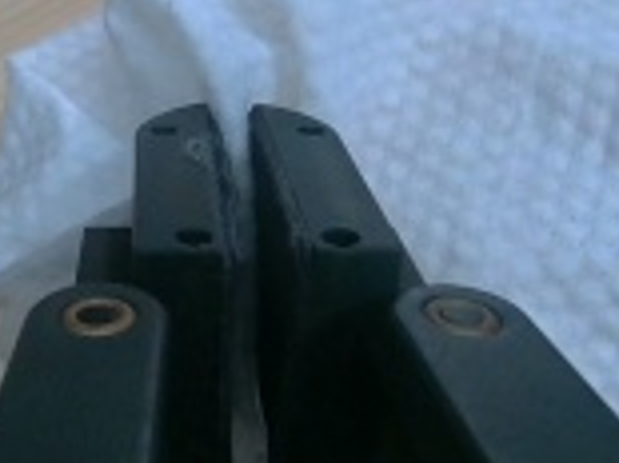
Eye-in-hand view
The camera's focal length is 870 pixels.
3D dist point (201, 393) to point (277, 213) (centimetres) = 2
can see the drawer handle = No
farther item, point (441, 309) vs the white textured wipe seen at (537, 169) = white textured wipe seen at (537, 169)
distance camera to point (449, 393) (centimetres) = 7
